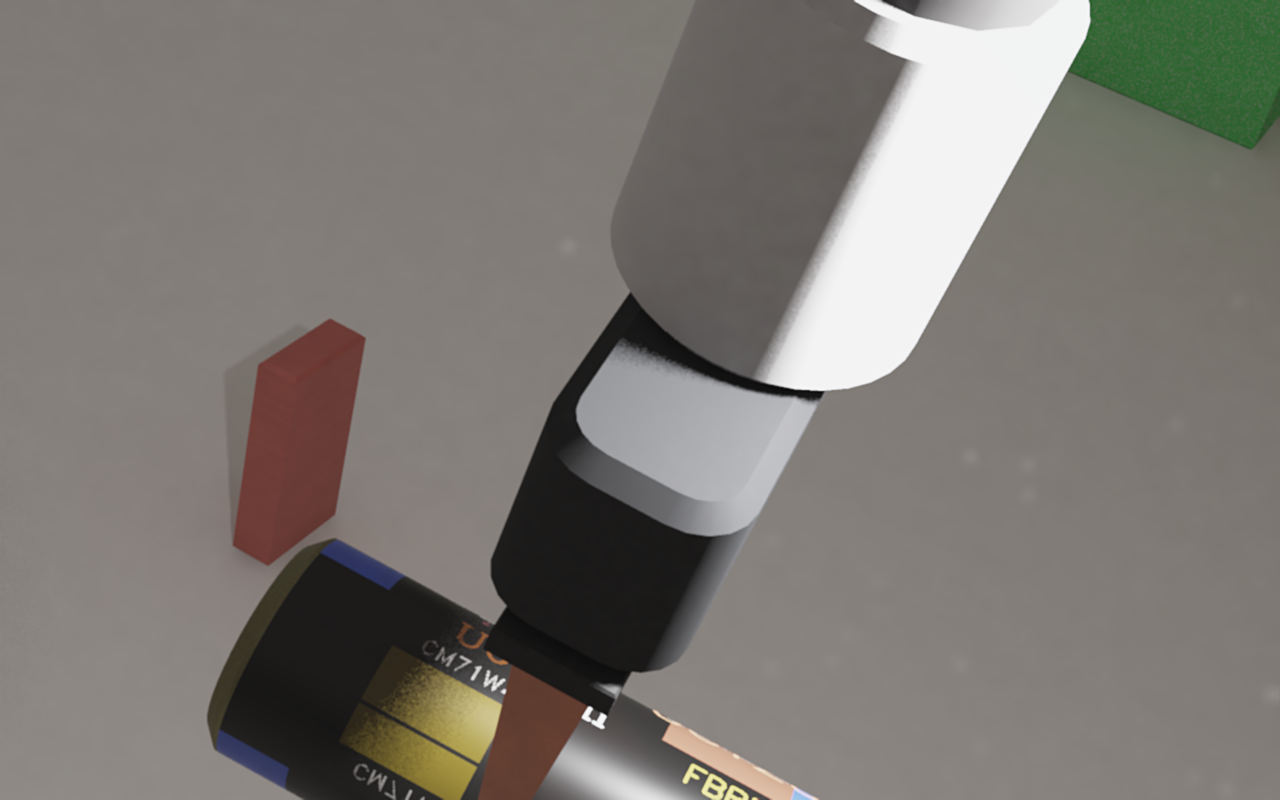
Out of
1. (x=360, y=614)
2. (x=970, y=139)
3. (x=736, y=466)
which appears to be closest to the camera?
(x=970, y=139)

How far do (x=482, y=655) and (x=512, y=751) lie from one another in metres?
0.062

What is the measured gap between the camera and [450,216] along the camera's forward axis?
2.465 meters

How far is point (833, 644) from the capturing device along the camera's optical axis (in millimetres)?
1991

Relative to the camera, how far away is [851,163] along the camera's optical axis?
1.019 ft

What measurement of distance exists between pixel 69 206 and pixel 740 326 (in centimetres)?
208.2

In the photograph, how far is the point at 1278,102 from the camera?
3115mm

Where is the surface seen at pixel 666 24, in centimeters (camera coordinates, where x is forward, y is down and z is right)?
(301.6, -52.7, 3.7)

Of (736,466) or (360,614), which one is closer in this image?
(736,466)

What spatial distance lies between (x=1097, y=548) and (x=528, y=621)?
192.6 cm

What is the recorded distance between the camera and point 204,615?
184.0 centimetres

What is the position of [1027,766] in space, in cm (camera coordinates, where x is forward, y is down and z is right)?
(191.1, 32.6, 34.5)

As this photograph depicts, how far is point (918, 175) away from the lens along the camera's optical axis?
312 mm

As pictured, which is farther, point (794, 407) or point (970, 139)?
point (794, 407)

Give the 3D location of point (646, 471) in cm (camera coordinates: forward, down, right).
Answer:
(32.5, 1.1, 0.1)

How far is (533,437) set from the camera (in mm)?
2152

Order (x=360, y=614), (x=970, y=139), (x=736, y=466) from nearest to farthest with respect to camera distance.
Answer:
(x=970, y=139), (x=736, y=466), (x=360, y=614)

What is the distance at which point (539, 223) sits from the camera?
249.6cm

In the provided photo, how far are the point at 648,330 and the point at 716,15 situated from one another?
0.183 ft

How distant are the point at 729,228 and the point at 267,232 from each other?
6.816 feet

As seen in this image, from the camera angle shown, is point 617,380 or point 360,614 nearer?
point 617,380

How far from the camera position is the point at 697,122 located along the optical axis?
323mm
